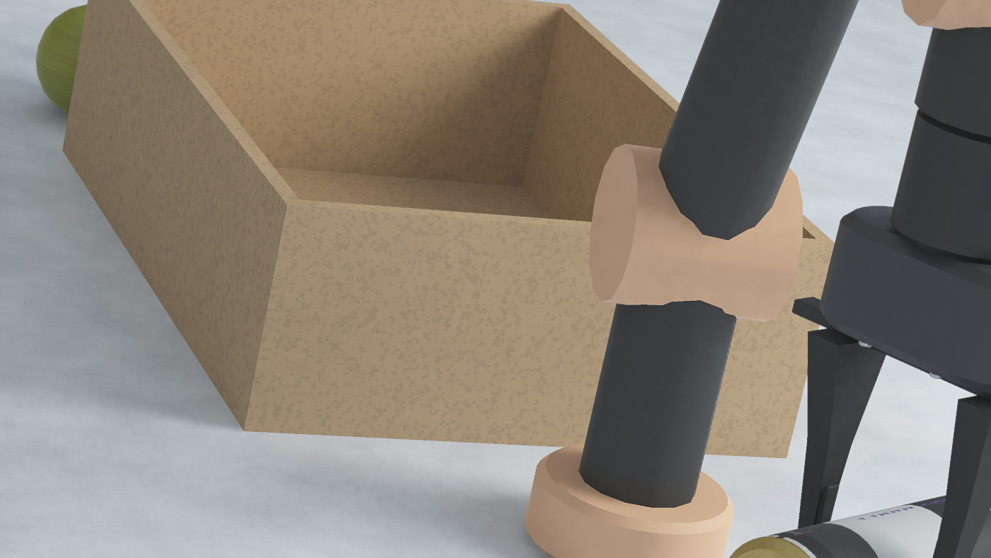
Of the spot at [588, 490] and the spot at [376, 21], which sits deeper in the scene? the spot at [376, 21]
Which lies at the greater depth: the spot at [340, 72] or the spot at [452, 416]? the spot at [340, 72]
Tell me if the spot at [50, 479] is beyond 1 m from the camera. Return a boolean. true
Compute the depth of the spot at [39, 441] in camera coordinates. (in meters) about 1.71 m
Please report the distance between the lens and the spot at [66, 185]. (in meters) about 2.06 m
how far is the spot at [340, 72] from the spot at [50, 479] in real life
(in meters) about 0.54 m
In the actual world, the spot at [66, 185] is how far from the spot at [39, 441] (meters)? about 0.38 m
